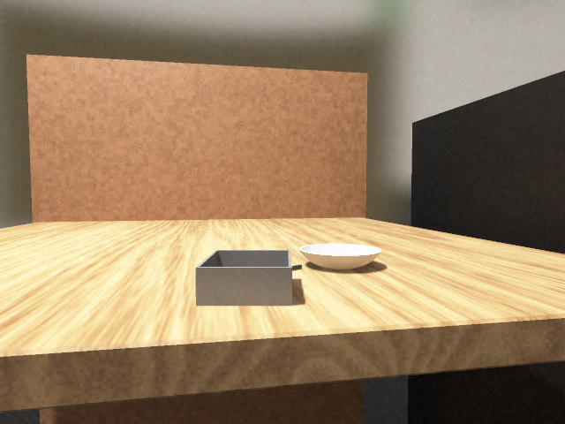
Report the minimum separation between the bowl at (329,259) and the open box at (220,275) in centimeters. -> 3.8
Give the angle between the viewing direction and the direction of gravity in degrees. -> 87
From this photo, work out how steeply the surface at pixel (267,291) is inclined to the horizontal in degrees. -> 90
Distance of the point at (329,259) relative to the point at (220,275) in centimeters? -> 12.9
